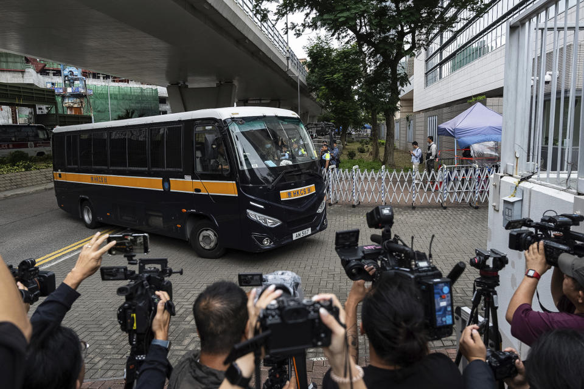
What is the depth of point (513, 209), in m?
4.062
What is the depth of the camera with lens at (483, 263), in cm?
267.2
